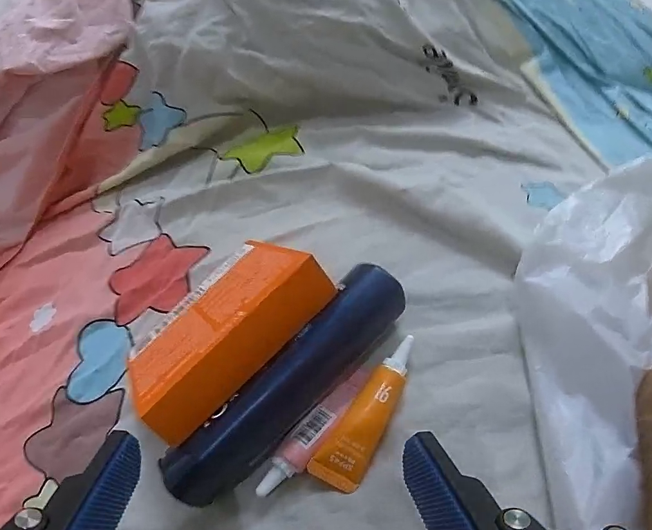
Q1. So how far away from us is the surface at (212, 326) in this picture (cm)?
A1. ~16.1cm

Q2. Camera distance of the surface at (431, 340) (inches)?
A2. ~7.3in

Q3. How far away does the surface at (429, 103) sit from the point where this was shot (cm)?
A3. ~29.7cm

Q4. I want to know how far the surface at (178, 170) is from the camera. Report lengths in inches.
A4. ~12.5in

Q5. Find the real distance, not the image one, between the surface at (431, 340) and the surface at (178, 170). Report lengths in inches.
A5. ~9.8in

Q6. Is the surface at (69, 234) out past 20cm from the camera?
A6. yes

